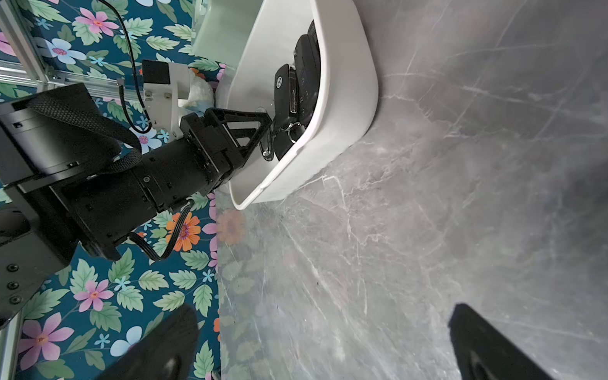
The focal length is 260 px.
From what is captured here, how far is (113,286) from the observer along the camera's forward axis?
69.3cm

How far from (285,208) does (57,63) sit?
739 millimetres

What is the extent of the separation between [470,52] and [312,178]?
0.182 meters

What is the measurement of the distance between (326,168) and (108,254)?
0.199m

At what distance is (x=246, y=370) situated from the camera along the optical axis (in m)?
0.495

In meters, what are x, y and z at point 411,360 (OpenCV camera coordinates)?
(0.075, 0.109, 0.185)

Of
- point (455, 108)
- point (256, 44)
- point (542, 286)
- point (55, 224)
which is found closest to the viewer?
point (542, 286)

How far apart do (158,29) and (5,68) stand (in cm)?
37.4

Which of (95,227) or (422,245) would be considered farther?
(95,227)

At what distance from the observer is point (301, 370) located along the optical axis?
32.1cm

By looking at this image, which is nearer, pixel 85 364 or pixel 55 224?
pixel 55 224

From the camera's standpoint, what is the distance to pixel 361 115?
0.636ft

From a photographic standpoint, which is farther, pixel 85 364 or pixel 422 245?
pixel 85 364

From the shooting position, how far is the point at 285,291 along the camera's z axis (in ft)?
1.163

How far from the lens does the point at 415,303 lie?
181 millimetres

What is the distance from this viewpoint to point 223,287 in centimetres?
65.7

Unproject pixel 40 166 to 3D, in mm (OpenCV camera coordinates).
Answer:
(-178, -15, 184)

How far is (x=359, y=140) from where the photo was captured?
0.737 feet

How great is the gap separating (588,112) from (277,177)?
0.651ft

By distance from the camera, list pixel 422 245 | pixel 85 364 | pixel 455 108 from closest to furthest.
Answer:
pixel 455 108 → pixel 422 245 → pixel 85 364

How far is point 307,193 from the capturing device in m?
0.302

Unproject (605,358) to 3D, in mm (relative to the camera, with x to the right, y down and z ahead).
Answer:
(122, 64, 105)

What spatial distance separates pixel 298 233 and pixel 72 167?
21.5cm
